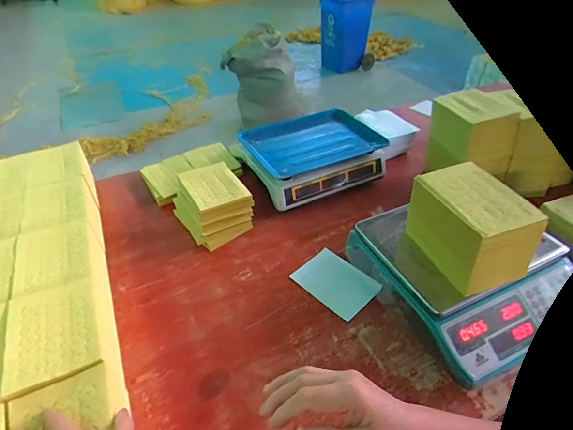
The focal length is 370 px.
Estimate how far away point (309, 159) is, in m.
0.950
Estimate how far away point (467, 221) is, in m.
0.560
